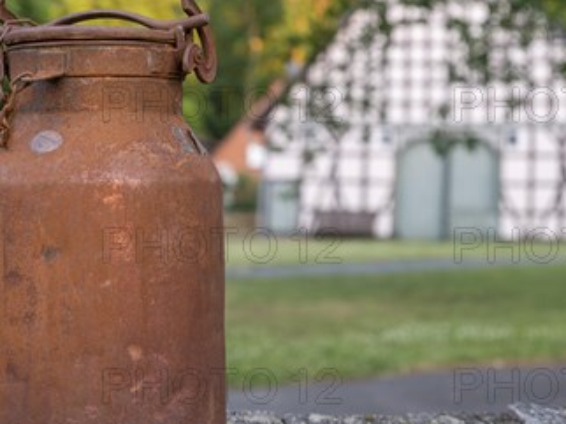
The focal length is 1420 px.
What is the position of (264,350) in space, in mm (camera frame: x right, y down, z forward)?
(-121, 910, 9315)

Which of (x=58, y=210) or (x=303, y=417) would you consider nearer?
(x=58, y=210)

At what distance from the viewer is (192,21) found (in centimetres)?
227

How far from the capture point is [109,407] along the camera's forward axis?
2.16m

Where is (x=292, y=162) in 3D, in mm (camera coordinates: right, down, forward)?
(231, -1177, 33929)

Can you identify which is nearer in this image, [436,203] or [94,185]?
[94,185]

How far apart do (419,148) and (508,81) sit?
2081cm

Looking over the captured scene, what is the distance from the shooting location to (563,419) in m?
2.75

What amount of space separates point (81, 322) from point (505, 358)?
722 centimetres

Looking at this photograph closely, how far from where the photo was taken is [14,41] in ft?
7.47

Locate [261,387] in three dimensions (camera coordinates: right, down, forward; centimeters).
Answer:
(-12, 97, 782)

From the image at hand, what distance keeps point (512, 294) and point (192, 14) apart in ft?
43.9

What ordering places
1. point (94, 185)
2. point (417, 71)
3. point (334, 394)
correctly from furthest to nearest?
point (417, 71)
point (334, 394)
point (94, 185)

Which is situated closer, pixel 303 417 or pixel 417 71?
pixel 303 417

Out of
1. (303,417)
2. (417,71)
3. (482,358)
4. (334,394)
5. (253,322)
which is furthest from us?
(417,71)

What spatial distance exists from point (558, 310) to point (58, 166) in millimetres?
11357

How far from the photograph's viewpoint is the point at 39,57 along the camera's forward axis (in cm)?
226

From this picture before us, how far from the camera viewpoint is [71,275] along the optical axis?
216 centimetres

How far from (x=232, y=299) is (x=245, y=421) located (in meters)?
12.0

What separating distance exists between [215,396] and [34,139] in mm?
503

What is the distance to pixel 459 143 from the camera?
43.1 ft

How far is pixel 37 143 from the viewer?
2241 mm

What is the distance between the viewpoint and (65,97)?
2.26 metres
